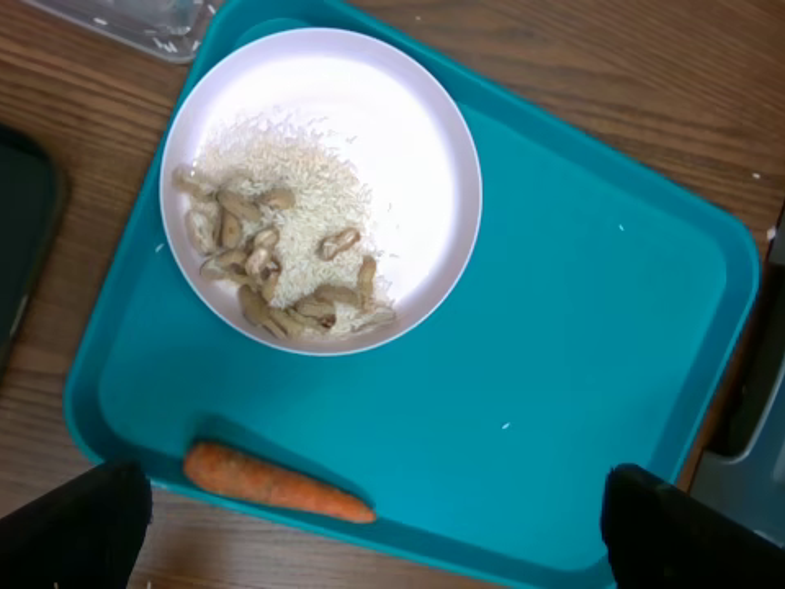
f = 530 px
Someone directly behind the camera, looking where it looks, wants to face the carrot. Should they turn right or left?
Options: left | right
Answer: left
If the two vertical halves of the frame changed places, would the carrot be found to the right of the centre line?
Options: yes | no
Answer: yes
